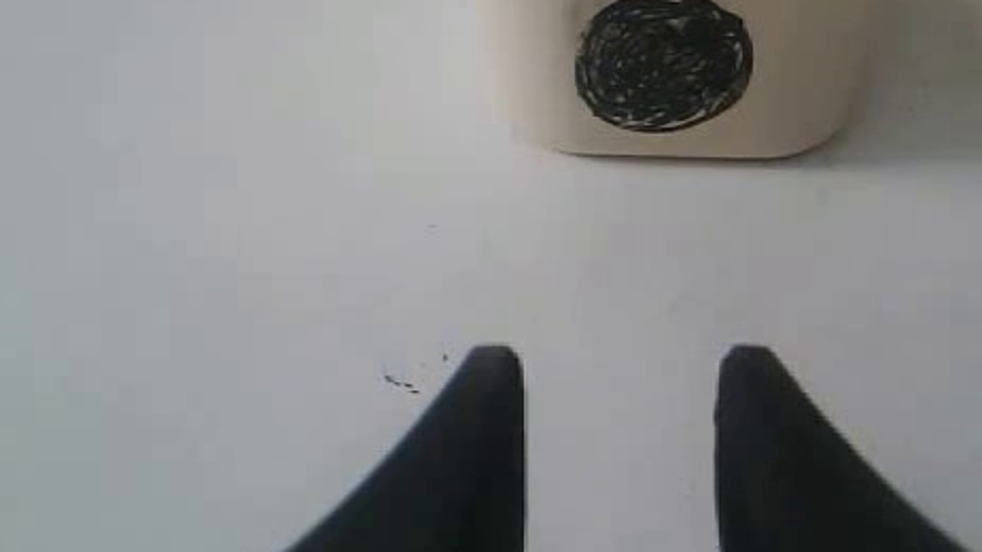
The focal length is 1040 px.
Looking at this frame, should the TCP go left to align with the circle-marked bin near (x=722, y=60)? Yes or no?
No.
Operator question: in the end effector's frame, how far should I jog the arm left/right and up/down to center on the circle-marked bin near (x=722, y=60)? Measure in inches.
1.6 inches right, then 1.4 inches down.
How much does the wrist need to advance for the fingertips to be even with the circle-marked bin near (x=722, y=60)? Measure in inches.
10.8 inches.
